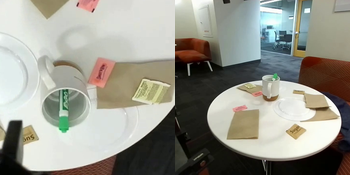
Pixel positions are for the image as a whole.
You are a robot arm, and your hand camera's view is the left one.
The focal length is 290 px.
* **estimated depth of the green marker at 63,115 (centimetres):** 51.9
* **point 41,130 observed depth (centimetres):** 66.2
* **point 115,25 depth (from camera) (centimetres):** 56.4
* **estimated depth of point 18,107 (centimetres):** 61.7
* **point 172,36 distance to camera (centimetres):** 59.5
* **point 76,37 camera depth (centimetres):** 56.2
